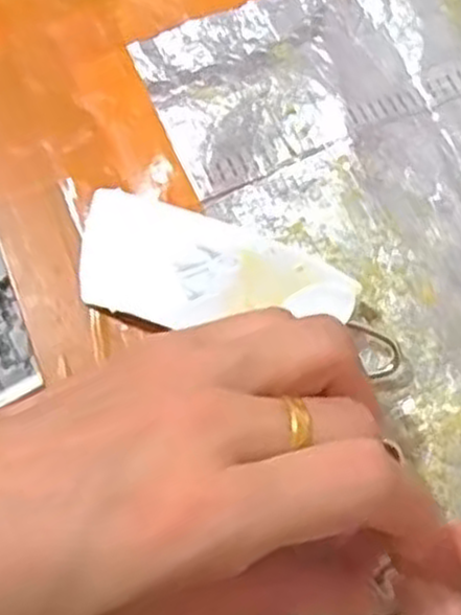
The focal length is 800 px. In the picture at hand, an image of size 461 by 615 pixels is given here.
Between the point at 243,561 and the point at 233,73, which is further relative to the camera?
the point at 233,73

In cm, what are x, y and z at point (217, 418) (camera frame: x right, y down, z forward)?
(-0.2, 2.6, 19.7)

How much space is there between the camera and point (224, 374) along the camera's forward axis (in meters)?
0.208

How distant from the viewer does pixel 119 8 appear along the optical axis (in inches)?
12.05

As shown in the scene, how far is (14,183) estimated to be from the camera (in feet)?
0.962

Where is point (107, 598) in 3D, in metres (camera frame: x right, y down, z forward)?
(-0.026, 0.063, 0.190)

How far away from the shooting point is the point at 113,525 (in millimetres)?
186

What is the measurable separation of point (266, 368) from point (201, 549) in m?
0.047

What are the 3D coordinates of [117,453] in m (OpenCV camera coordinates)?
(-0.025, 0.033, 0.196)

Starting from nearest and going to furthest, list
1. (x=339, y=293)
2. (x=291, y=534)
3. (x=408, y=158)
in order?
1. (x=291, y=534)
2. (x=339, y=293)
3. (x=408, y=158)

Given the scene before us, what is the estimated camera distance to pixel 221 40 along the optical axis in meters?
0.303

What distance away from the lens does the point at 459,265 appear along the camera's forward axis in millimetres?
266

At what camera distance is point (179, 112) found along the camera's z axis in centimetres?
29.1

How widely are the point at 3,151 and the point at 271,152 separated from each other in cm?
9.5

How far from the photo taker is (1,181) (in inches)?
11.54

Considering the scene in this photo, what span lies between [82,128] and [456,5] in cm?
15.2

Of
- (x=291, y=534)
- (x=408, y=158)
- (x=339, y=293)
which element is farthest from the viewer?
(x=408, y=158)

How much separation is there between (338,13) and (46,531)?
0.703 ft

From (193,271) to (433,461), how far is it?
0.095 meters

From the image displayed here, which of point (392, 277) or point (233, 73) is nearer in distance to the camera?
point (392, 277)

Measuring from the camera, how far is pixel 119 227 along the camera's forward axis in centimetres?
27.0
